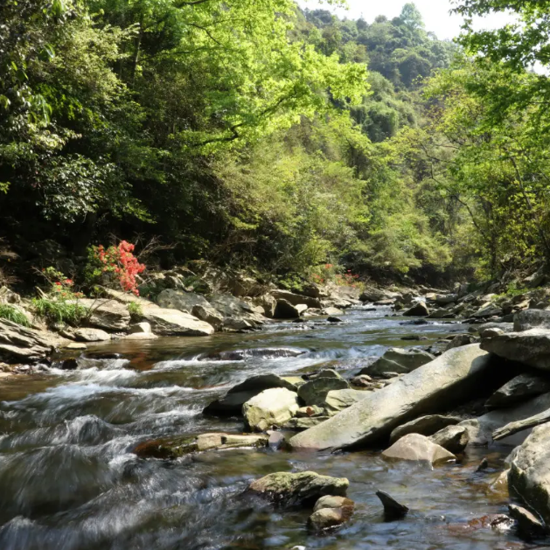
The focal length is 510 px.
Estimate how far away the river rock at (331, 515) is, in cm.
313.0
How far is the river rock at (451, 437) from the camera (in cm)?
433.2
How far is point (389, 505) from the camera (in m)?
3.158
